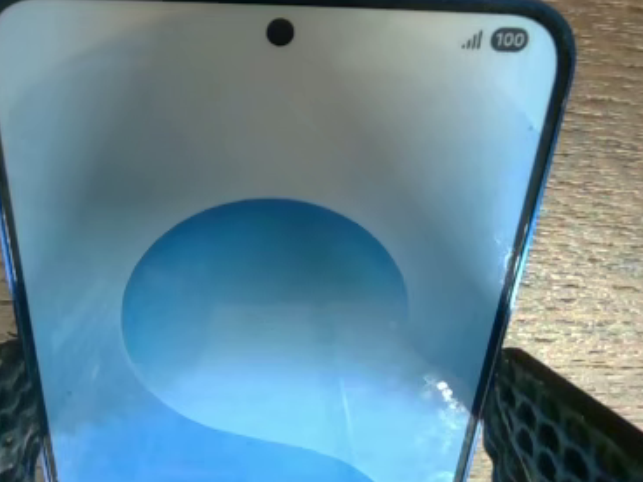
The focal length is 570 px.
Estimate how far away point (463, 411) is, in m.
0.094
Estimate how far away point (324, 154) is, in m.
0.076
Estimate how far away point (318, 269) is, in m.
0.083
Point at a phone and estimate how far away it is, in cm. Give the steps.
Location: (271, 145)
Edge pixels: (0, 234), (530, 234)
Size in the image = 530 - 0 = 530 px
True size ≈ 7.6 cm
Distance = focal length * true size / size in the image = 570 * 7.6 / 530 = 8.2 cm
